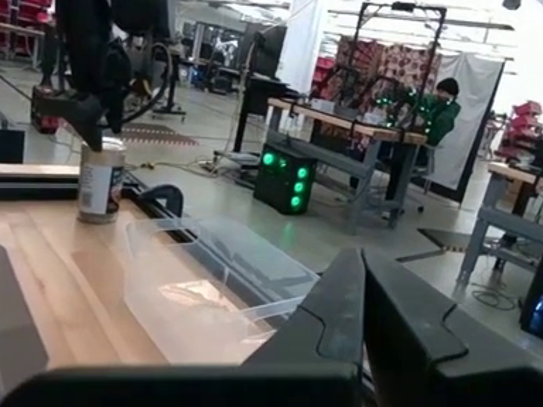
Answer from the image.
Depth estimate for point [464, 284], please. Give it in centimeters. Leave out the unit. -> 298.6
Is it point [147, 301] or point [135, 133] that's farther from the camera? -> point [135, 133]
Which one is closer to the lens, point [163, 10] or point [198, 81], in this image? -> point [163, 10]
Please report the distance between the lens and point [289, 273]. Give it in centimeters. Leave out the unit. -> 58.0
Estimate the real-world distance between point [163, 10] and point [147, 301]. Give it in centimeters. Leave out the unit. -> 33.8
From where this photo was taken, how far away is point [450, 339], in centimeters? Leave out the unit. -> 6.3
